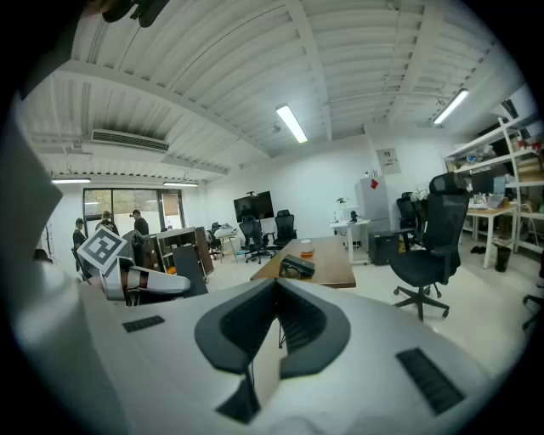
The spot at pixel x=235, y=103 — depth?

Looks like 1.44 m.

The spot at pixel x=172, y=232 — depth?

Looks like 1.47 m.

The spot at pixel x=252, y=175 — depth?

Looks like 3.52 m.

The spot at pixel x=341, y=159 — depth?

Looks like 2.50 m.

